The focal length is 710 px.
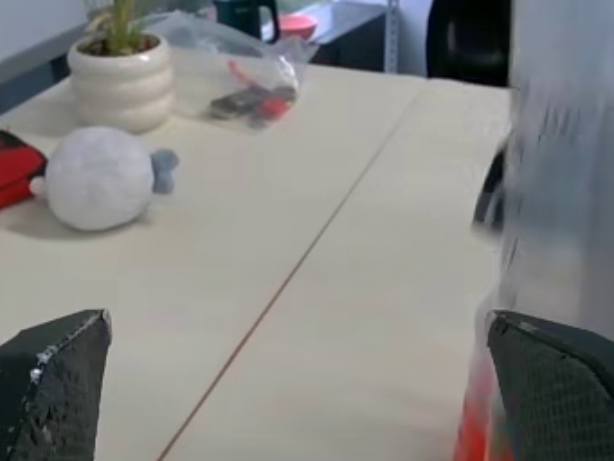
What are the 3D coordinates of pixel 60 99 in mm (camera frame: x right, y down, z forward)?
(-251, -133, 712)

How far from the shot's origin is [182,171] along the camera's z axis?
1.970ft

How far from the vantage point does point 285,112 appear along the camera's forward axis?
70.6 cm

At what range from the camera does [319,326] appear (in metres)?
0.43

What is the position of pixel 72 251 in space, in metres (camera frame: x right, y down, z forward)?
(-0.166, 0.014, 0.493)

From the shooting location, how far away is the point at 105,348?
0.10 metres

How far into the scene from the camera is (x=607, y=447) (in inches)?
2.90

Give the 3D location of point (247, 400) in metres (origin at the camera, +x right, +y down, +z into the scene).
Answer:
(-0.032, 0.091, 0.375)

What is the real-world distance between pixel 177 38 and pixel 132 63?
11.8 cm

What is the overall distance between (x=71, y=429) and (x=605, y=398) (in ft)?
0.19

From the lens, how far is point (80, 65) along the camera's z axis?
24.73 inches

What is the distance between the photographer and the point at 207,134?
666mm

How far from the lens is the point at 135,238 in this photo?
20.04 inches

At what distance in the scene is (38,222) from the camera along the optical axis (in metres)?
0.52

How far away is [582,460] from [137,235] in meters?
0.46
